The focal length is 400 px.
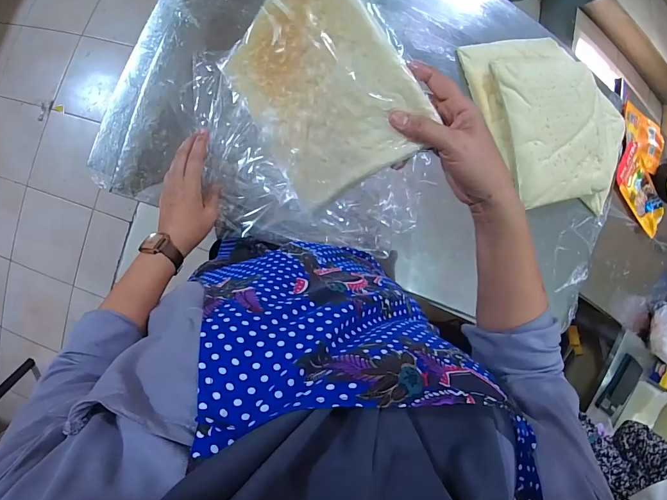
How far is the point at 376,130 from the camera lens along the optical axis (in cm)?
34.2

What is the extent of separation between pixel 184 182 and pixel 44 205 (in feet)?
3.576

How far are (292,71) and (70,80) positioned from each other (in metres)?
1.179

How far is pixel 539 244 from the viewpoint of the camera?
68.9cm

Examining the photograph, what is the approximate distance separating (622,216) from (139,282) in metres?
1.039

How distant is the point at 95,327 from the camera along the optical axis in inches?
14.02

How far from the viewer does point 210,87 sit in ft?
1.692

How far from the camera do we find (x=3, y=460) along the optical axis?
0.464 feet

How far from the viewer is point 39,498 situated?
122 mm

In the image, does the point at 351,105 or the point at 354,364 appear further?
the point at 351,105

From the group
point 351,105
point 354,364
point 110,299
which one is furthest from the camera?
point 110,299

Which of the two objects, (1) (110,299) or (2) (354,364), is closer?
(2) (354,364)

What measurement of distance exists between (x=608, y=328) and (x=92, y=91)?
6.047 ft

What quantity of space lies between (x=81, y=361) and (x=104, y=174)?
1.047ft

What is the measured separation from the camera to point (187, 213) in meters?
0.454

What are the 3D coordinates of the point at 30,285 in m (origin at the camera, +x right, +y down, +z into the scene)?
(-1.172, 0.119, 1.198)

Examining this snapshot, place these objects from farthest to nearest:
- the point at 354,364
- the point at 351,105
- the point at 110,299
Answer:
the point at 110,299 → the point at 351,105 → the point at 354,364

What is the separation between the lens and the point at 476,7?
1.926ft

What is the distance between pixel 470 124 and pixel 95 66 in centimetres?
137.8

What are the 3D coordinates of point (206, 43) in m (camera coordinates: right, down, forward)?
(-0.170, -0.303, 0.492)

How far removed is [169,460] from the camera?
0.157 m

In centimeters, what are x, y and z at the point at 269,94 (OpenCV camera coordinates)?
(-7.4, -19.5, 45.9)
